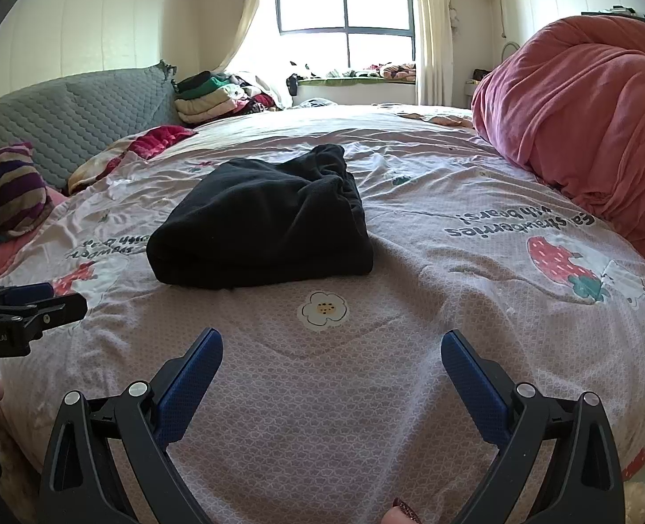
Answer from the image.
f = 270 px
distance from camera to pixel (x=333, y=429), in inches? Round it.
Roughly 5 in
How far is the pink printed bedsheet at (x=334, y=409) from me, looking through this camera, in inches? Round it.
Roughly 5 in
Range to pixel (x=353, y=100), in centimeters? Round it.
Roughly 251 cm
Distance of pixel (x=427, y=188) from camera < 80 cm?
Yep
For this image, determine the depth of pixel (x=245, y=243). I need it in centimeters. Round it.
Roughly 20 cm
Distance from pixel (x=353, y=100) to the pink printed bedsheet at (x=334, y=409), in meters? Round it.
Roughly 3.00 m
